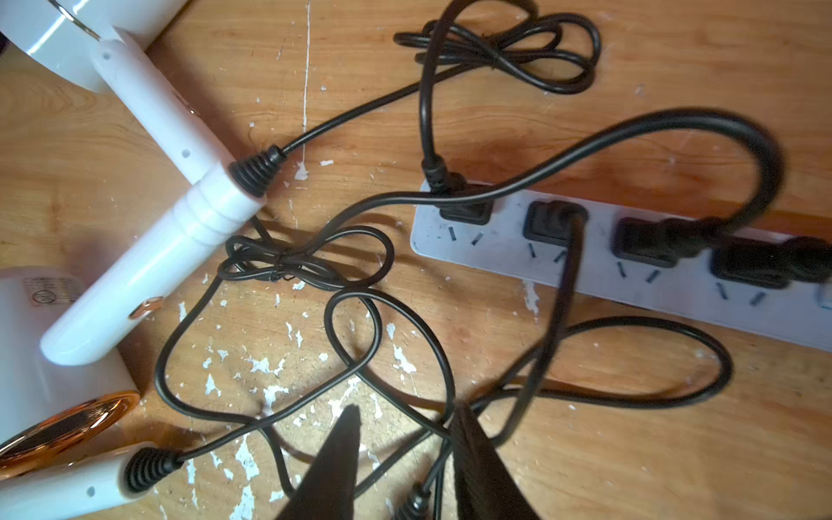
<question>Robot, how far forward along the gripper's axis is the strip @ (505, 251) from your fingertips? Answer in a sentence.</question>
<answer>The approach depth from the fingertips to the strip @ (505, 251) is about 7.8 cm.</answer>
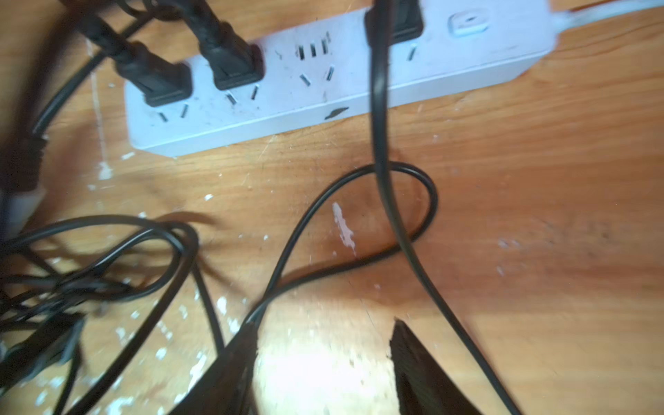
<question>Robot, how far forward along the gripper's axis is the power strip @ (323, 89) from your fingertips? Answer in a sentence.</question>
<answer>The approach depth from the fingertips to the power strip @ (323, 89) is about 7.3 cm.</answer>
